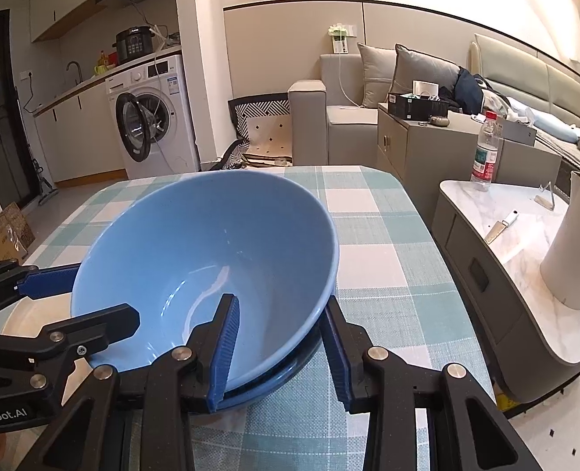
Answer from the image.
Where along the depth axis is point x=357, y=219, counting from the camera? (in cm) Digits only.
36.8
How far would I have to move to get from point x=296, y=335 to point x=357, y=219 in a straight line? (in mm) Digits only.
290
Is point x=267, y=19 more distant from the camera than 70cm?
Yes
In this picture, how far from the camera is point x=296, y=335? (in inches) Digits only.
3.9
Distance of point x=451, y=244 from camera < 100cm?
Yes
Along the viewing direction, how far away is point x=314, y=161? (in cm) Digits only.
139.7
